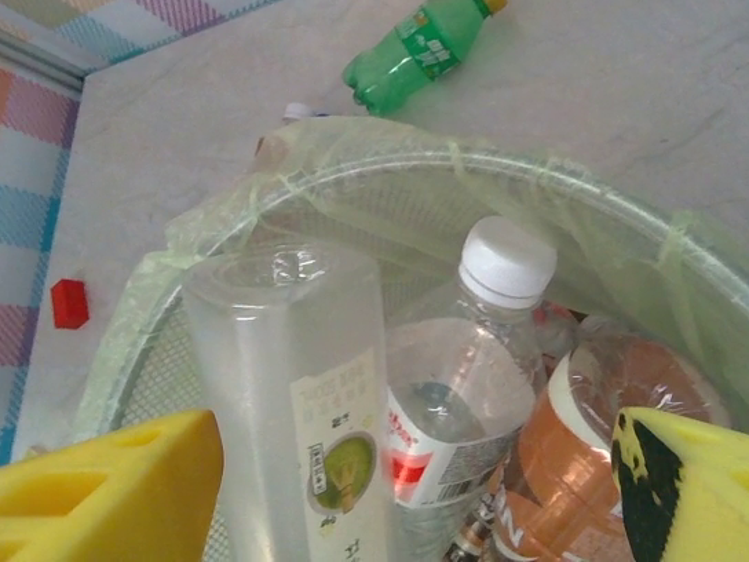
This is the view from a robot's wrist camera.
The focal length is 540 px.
- Which half of the photo should I crop off to keep the white cap at (505, 266), left or right?
= left
- Measuring in pixels up from the bottom edge of the photo, is the white cap at (505, 266) at a greater height than the green bottle at (430, 42)?
= no
- If the photo were read like a map with north at the top, which of the white cap at (505, 266) or the green bottle at (430, 42) would be further north?
= the green bottle
